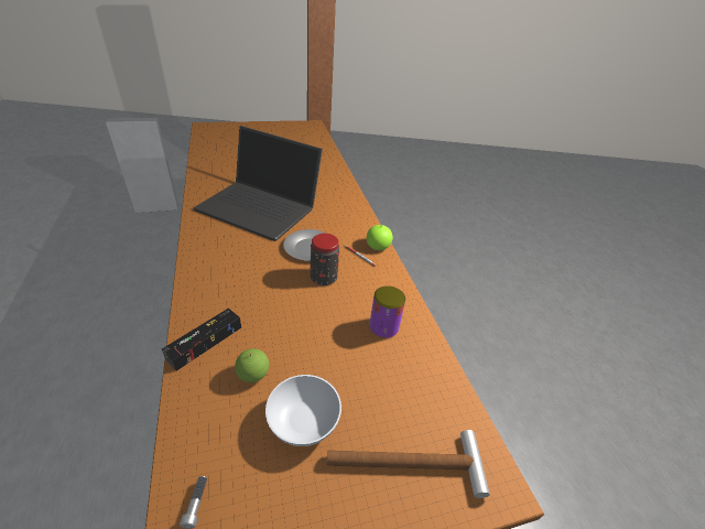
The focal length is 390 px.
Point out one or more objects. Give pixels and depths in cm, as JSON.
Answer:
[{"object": "bowl", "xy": [303, 410], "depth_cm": 77.5}, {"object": "jar", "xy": [324, 259], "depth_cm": 100.1}, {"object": "box", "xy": [202, 338], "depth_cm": 85.0}, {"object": "laptop", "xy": [268, 185], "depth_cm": 139.4}]

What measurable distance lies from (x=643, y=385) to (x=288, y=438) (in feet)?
6.180

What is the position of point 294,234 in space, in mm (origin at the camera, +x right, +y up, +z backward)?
(-182, 95, -1217)

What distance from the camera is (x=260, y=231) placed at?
1.216 metres

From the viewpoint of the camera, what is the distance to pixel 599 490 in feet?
4.747

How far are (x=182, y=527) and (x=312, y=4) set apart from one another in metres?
1.932

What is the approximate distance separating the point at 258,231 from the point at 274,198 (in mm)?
206

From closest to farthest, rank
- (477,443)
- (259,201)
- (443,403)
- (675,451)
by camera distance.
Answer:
(477,443)
(443,403)
(259,201)
(675,451)

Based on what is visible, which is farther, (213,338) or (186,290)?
(186,290)

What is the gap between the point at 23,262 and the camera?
2.150m

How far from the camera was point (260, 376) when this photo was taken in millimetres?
793

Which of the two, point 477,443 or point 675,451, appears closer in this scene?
point 477,443

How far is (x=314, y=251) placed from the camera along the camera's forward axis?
1000 mm

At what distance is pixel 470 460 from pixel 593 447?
1.223 metres

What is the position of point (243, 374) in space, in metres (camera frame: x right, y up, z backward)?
(-0.219, -0.221, -0.781)

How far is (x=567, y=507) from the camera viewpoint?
1394 millimetres

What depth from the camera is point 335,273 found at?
1.054 meters

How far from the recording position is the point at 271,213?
51.23 inches
